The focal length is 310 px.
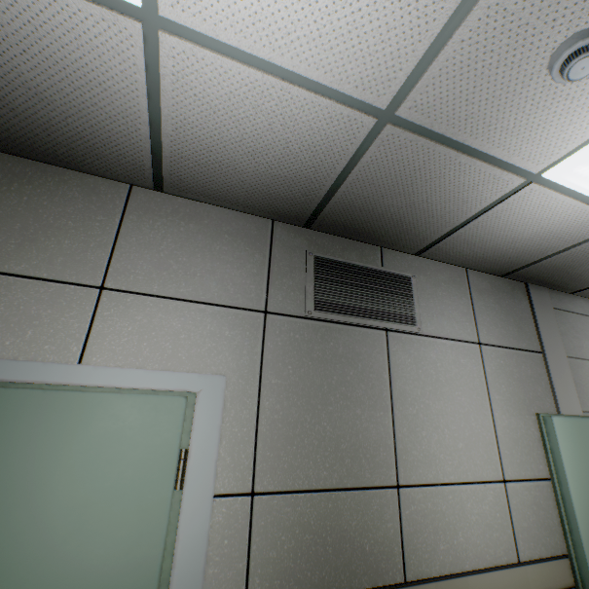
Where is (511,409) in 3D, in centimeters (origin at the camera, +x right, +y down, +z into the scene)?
(173, 92, 244)

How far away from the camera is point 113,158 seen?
5.75 feet

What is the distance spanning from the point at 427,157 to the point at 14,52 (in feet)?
6.12

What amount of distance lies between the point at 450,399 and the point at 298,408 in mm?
1199

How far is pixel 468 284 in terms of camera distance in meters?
2.76

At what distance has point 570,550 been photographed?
6.43 ft

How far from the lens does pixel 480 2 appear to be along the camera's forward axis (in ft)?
3.43

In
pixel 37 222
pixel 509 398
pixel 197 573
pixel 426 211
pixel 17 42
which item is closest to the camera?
pixel 17 42

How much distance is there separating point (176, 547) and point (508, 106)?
2.48m

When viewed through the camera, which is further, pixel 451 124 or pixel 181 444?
pixel 181 444

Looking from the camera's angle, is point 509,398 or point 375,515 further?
point 509,398

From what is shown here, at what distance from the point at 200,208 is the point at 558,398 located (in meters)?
3.29

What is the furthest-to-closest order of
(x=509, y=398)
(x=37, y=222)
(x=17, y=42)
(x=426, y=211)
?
1. (x=509, y=398)
2. (x=426, y=211)
3. (x=37, y=222)
4. (x=17, y=42)

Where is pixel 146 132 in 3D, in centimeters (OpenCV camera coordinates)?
(-74, -81, 159)

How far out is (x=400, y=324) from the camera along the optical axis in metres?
2.32

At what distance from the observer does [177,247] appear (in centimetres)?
193

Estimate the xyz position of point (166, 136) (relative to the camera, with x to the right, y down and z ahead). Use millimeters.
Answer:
(-645, -798, 1603)

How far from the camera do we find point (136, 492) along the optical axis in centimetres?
145

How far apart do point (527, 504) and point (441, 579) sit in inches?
37.1

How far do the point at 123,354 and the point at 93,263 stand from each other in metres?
0.54

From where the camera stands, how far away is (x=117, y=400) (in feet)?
5.06

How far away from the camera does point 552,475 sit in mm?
2119
